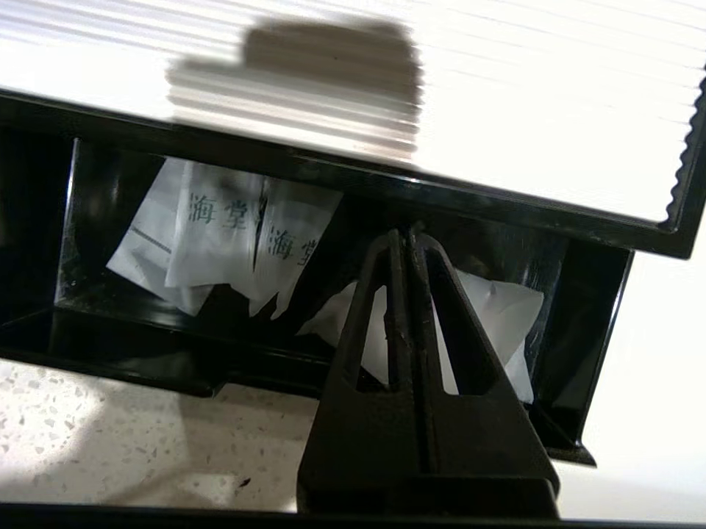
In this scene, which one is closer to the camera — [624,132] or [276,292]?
[624,132]

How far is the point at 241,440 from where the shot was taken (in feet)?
0.702

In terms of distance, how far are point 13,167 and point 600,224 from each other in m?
0.185

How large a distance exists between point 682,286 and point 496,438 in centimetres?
34.4

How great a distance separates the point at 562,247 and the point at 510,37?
0.280ft

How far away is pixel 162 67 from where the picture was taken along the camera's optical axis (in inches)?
5.19

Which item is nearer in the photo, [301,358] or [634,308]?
[301,358]

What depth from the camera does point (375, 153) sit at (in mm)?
135

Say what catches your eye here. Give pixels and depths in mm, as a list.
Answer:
- white ribbed lid (334, 81): 133 mm

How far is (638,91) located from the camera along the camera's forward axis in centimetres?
13.6

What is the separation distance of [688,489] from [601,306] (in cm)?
21.7

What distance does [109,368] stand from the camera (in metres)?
0.157

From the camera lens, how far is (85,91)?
13.2 cm

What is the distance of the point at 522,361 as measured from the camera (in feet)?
0.597

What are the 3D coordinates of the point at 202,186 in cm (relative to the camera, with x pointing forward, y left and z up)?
(16.1, 5.0, 2.6)

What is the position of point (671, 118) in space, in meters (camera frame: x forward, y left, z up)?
(0.137, -0.093, 0.043)

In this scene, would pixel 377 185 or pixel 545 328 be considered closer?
pixel 377 185

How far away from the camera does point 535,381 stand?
0.188m
